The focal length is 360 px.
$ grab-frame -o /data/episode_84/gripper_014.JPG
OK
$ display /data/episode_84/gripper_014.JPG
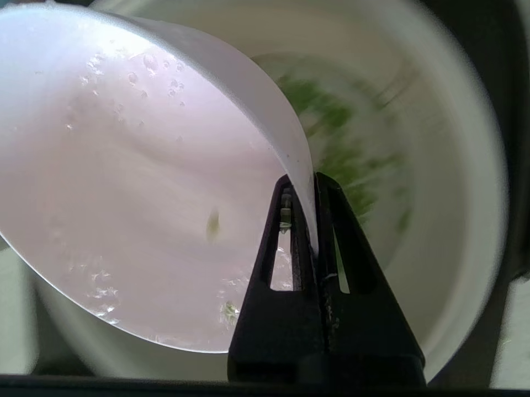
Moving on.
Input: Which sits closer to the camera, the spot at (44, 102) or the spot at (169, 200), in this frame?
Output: The spot at (44, 102), I think.
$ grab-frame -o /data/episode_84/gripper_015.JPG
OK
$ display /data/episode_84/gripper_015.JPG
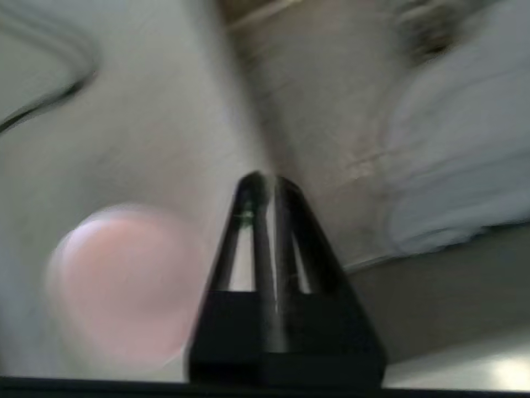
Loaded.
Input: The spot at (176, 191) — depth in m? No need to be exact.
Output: Estimated at 0.30 meters.
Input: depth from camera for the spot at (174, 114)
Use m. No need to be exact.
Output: The spot at (174, 114) sits about 0.29 meters away.
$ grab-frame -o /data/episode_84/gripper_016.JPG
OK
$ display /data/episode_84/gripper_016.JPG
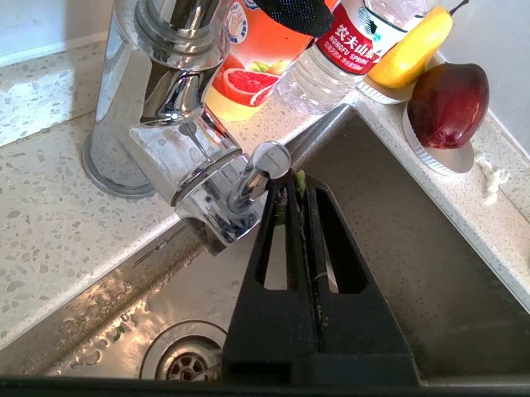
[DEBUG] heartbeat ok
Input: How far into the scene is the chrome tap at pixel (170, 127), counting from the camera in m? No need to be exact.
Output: Around 0.17 meters.
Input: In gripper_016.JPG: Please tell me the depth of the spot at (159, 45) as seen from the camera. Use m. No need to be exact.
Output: It's roughly 0.14 meters from the lens.
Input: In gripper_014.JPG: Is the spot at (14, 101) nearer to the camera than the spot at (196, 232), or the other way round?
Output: The spot at (14, 101), by the look of it.
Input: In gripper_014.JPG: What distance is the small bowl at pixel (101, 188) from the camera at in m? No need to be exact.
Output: It's roughly 0.17 meters from the lens.
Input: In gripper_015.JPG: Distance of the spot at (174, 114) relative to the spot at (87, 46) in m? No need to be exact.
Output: About 0.09 meters apart.
